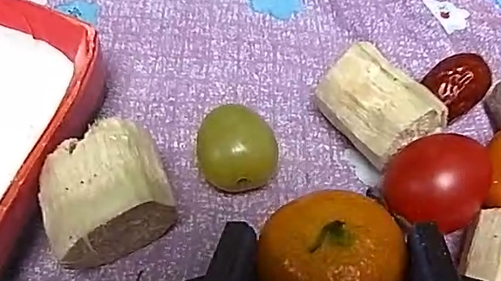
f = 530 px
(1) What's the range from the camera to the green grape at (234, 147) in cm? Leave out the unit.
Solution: 14.6
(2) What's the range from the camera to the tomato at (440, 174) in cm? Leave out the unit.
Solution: 14.2
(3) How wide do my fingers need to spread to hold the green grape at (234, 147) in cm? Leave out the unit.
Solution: 2.3
